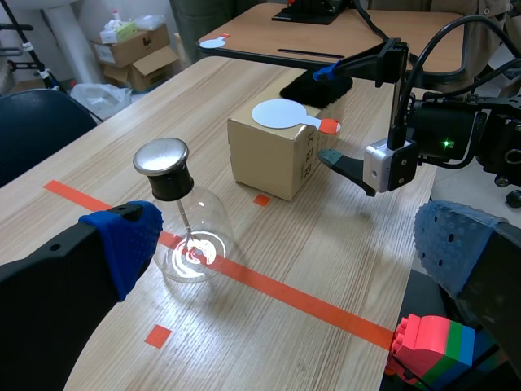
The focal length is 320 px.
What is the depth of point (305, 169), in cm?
45.0
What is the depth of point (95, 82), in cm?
221.3
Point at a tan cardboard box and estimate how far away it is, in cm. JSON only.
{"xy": [116, 54], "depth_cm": 200.8}
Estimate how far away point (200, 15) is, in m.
1.174
